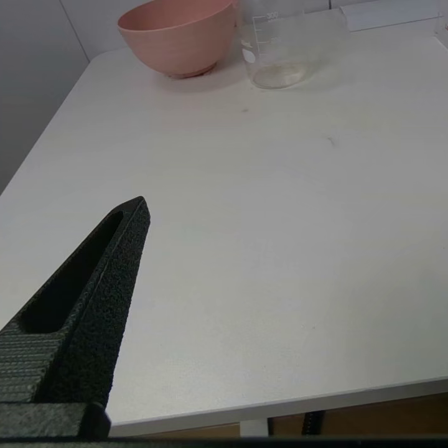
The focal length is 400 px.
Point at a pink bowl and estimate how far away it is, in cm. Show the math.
Position in the image: (177, 32)
Edge pixels: (124, 38), (232, 38)
Size in pixels = 232 - 124 = 108 px
True size ~ 12.8 cm
Depth = focal length * true size / size in pixels = 400 * 12.8 / 108 = 47.4 cm
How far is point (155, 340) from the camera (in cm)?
25.2
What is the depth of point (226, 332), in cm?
24.8
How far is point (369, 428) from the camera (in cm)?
21.5
